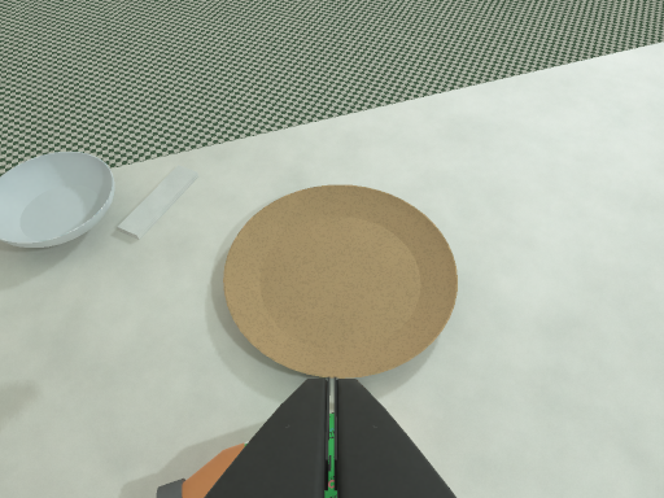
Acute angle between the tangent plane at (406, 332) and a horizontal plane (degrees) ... 24 degrees
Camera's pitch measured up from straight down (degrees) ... 37 degrees
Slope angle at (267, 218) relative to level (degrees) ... 29 degrees
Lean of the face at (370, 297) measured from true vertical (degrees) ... 90 degrees
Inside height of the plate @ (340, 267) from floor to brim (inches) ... 0.5 inches
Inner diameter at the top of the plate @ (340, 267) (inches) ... 6.9 inches
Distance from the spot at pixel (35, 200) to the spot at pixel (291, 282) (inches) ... 9.5 inches
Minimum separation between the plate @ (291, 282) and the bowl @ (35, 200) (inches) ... 4.2 inches
